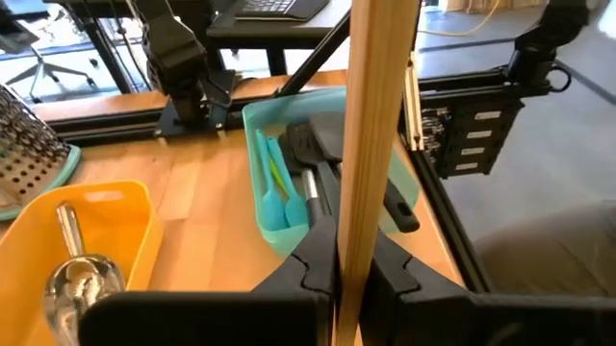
Operator: What's the depth to point column 73, row 58?
Options: 5.03m | 9.08m | 2.79m | 16.39m
Robot: 2.79m
Operator: Okay, how far behind point column 321, row 165 does point column 103, row 159 sit?
Options: 0.10m | 0.06m
Robot: 0.10m
Operator: How far is point column 321, row 165 from point column 73, row 58?
Options: 6.55m | 3.36m
Robot: 3.36m
Operator: What is the distance between the camera and point column 2, row 252?
Options: 0.32m | 0.18m
Robot: 0.32m
Operator: How do point column 109, row 76 and point column 593, row 177 compare, which is closer to the camera?
Options: point column 109, row 76 | point column 593, row 177
Robot: point column 593, row 177
Operator: How distant is point column 465, row 24 from point column 593, row 177?
Options: 3.04m | 1.91m | 1.20m | 4.83m
Robot: 1.91m
